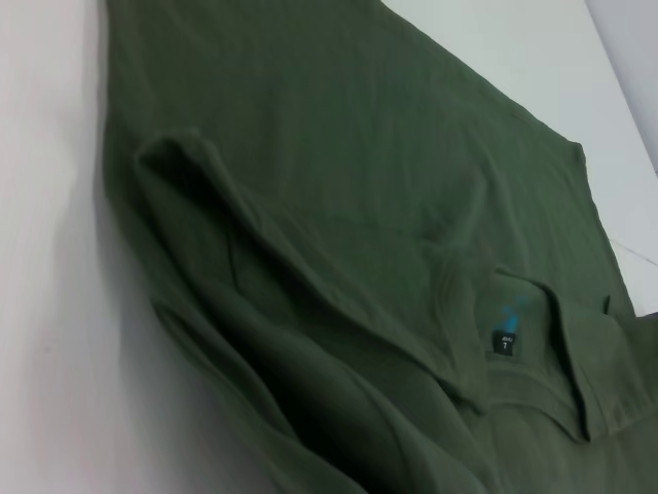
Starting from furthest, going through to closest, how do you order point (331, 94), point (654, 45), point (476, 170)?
1. point (654, 45)
2. point (476, 170)
3. point (331, 94)

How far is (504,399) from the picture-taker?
0.352 m

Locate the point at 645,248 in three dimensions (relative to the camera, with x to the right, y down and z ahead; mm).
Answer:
(350, -3, 684)

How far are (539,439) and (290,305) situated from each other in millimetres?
182

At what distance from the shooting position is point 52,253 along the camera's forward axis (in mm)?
210

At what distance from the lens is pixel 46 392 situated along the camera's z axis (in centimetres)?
19.1

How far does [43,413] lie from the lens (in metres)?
0.188

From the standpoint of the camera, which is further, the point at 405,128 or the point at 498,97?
the point at 498,97

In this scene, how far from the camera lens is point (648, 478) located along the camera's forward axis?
0.441 m

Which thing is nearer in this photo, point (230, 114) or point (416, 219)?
point (230, 114)

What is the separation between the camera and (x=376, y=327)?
11.61 inches

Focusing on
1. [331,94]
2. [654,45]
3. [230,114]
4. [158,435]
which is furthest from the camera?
[654,45]

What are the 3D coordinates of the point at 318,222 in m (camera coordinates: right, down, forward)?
(-0.002, -0.014, 0.310)

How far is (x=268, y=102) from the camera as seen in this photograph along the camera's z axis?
1.045 feet

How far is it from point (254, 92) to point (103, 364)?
162 mm

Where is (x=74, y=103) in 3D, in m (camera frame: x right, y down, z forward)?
(-0.094, -0.056, 0.240)

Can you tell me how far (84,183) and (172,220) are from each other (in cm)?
3.3

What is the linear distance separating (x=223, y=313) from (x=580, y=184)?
0.477m

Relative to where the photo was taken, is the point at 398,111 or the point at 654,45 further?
the point at 654,45

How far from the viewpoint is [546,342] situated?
1.371 ft

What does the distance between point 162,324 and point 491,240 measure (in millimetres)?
268

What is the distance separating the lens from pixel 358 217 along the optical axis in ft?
1.099

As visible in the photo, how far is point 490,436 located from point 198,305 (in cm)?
18.4
